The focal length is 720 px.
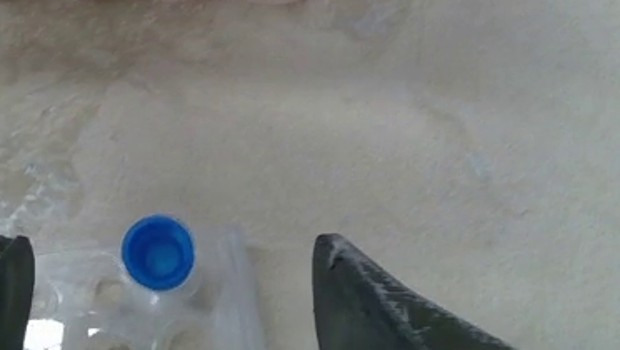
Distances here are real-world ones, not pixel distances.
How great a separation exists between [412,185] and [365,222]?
1.9 cm

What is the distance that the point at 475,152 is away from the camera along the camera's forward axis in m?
0.232

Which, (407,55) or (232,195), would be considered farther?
(407,55)

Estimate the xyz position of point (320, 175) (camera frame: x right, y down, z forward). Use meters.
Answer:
(0.002, 0.000, 0.221)

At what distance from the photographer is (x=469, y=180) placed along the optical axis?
229 millimetres

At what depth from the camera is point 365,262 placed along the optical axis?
0.425 feet

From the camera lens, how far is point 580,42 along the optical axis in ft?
0.812

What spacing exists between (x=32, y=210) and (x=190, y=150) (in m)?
0.050

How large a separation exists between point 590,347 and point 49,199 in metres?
0.164

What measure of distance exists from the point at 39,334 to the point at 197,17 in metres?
0.108

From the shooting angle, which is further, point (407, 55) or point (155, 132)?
point (407, 55)

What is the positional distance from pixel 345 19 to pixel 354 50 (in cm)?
1.1

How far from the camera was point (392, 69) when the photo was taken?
234mm

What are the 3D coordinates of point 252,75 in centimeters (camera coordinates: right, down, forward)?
(-1.9, -3.1, 22.5)

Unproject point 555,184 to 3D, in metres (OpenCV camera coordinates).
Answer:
(0.074, 0.002, 0.234)

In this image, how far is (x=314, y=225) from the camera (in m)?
0.217

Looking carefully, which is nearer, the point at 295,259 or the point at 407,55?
the point at 295,259

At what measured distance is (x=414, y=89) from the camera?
23.3 cm

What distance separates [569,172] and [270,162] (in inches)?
3.67

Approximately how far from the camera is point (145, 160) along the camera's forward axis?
21.2cm

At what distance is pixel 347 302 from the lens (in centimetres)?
11.7
